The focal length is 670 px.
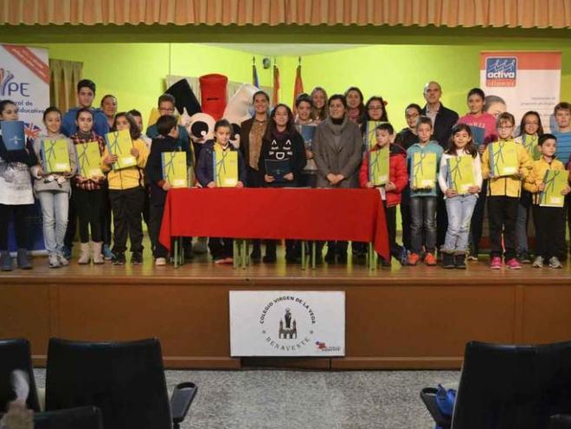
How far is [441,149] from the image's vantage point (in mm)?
5275

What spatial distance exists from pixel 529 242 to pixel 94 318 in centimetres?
412

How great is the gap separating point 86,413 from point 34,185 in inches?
147

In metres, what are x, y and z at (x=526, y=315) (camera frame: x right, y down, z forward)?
(1.68, 0.71, 4.69)

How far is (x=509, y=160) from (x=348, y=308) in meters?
1.73

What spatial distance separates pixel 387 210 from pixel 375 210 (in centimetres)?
54

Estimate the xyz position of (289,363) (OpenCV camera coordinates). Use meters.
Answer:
(0.03, 1.03, 4.60)

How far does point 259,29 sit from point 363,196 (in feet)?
6.36

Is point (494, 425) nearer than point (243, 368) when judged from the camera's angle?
Yes

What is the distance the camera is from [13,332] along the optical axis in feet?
15.3

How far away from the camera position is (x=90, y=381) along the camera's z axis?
2.50 metres

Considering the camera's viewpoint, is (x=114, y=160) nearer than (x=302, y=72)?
Yes

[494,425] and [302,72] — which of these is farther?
[302,72]

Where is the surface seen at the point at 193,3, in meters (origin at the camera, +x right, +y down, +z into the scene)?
(-0.77, -1.75, 5.53)

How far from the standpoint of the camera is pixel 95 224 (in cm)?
525

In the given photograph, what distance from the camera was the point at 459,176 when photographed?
505cm

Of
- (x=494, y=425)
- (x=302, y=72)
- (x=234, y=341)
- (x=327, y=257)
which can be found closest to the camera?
(x=494, y=425)

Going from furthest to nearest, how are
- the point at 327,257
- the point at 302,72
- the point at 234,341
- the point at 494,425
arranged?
the point at 302,72
the point at 327,257
the point at 234,341
the point at 494,425

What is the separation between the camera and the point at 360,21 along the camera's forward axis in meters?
5.55

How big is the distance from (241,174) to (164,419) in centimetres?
295

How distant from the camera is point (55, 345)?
2.52m

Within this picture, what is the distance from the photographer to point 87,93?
5589 millimetres

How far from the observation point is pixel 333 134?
212 inches
